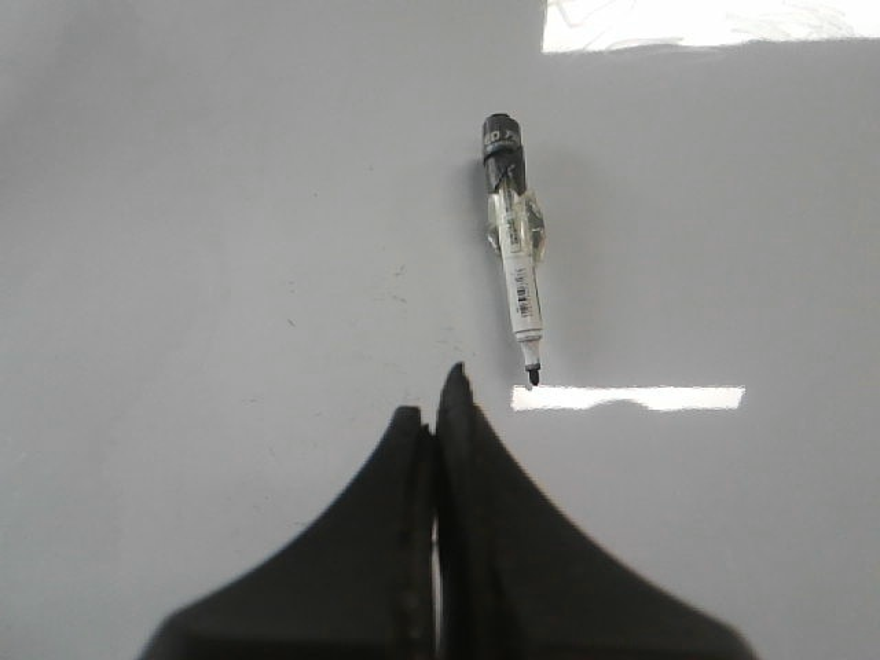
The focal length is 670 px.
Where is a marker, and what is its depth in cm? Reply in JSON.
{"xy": [516, 248], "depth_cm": 32.9}
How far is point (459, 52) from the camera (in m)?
0.380
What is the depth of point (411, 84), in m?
0.378
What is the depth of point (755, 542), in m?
0.315
